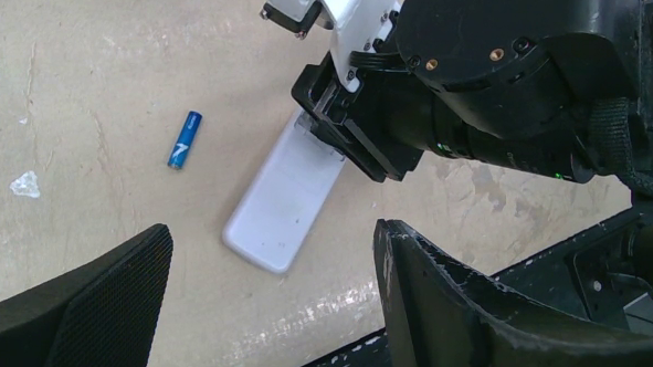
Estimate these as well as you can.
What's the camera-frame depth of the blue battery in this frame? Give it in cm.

33.6 cm.

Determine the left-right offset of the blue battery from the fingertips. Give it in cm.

Left: 7.4 cm.

